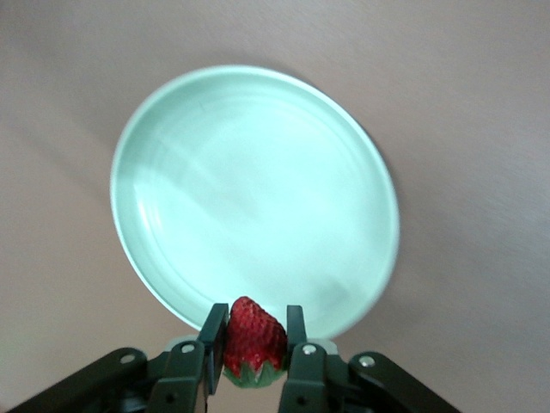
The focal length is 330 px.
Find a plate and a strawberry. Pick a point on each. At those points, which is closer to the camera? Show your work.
Plate: at (172, 138), depth ≈ 23.2 cm
Strawberry: at (253, 334), depth ≈ 13.6 cm
Comparison: 13.6 < 23.2
Answer: strawberry
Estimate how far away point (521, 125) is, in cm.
18.7
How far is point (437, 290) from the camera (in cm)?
23.2
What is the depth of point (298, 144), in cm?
21.7
